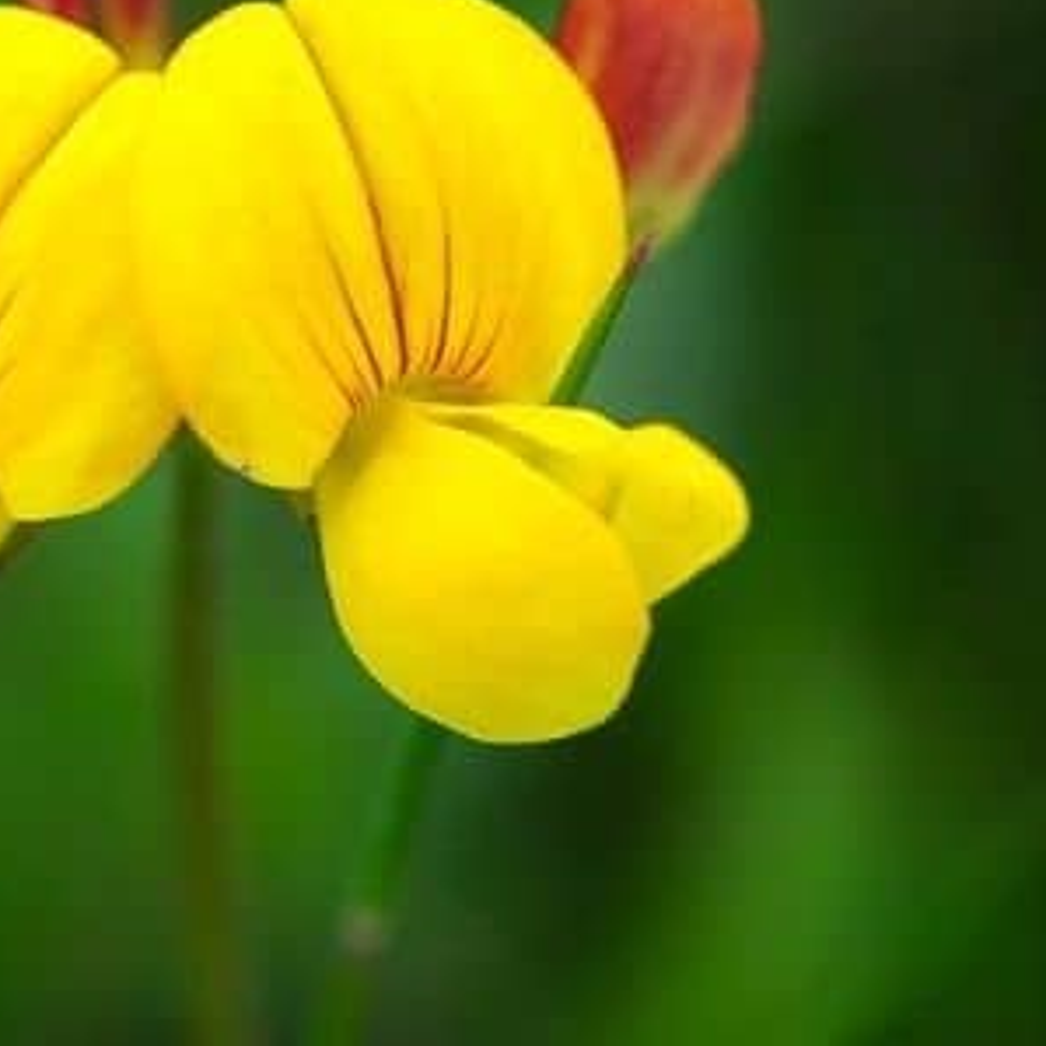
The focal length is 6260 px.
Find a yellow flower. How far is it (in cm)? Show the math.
Position in the image: (418, 341)
Edge pixels: (278, 5), (585, 725)
Span in pixels = sqrt((585 - 278)^2 + (725 - 5)^2) = 783 px
True span: about 1.6 cm
Depth = focal length * true span / span in pixels = 6260 * 1.6 / 783 = 12.8 cm
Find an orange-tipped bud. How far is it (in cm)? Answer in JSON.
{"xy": [662, 50], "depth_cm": 13.7}
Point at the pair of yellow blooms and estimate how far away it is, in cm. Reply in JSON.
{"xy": [215, 306], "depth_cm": 12.8}
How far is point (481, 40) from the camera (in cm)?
13.1
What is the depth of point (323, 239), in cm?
13.2
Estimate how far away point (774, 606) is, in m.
0.181
